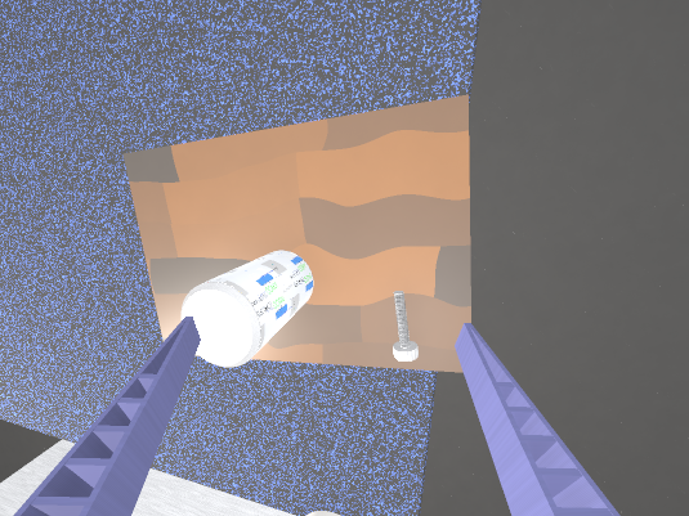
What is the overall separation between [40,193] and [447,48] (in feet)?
1.671

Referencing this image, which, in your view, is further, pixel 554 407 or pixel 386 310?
pixel 554 407

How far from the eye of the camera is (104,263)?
1.271 feet

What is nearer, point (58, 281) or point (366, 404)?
point (366, 404)

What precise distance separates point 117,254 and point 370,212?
326mm

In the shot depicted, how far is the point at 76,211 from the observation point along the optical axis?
14.95 inches

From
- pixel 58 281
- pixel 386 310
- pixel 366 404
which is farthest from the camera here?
pixel 58 281

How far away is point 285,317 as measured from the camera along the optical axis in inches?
10.07

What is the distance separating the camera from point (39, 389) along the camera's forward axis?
1.567 feet

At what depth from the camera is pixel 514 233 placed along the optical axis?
877mm

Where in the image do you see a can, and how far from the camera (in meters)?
(247,306), 0.208 meters

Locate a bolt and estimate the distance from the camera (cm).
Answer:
(403, 346), 30.1 cm

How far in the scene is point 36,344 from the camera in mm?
455

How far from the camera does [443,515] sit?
1.136 m

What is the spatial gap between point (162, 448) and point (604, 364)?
1.092 metres

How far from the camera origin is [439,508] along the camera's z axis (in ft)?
3.718

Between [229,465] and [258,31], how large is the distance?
514mm

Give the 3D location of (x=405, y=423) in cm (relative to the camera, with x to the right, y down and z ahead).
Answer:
(6.4, 17.8, 33.8)

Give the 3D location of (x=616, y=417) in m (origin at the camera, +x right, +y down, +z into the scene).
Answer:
(0.776, 0.457, 0.926)
